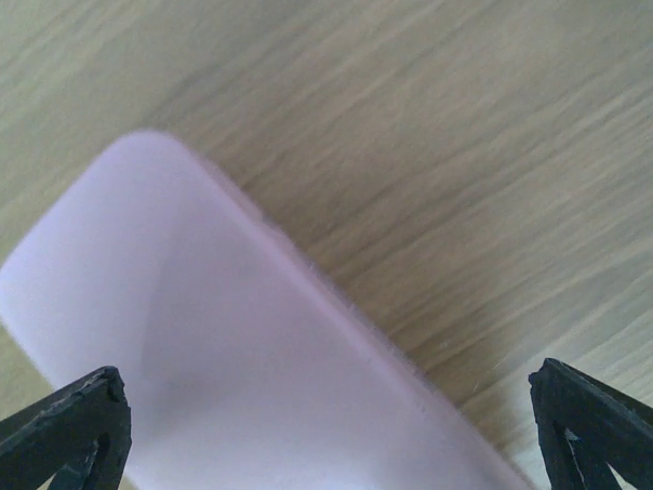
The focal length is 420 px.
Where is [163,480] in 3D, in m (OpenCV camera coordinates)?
(-0.040, 0.057, 0.102)

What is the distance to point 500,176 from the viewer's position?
122mm

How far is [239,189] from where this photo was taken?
133 millimetres

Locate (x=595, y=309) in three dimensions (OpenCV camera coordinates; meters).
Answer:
(0.076, 0.018, 0.118)

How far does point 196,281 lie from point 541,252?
9.5cm

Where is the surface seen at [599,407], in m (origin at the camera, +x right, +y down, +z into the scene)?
(0.047, 0.028, 0.071)

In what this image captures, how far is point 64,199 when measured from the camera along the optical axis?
10.8 centimetres

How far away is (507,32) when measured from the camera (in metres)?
0.12

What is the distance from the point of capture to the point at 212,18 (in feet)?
0.44

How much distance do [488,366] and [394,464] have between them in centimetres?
4.4

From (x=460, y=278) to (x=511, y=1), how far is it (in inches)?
3.25

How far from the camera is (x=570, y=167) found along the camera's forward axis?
0.392 feet

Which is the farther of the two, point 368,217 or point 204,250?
point 368,217

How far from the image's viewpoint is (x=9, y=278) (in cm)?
10.9

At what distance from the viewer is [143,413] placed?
0.337 ft

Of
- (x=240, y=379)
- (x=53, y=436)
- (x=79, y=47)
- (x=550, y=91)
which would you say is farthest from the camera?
(x=79, y=47)

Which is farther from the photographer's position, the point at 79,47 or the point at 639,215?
the point at 79,47

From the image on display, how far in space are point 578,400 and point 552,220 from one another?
5.9cm

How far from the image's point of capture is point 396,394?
0.321 feet

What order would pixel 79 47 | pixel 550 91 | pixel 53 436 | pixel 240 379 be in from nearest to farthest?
pixel 53 436
pixel 240 379
pixel 550 91
pixel 79 47

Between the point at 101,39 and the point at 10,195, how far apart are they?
2.42 inches

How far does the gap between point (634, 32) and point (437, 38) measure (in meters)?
0.05
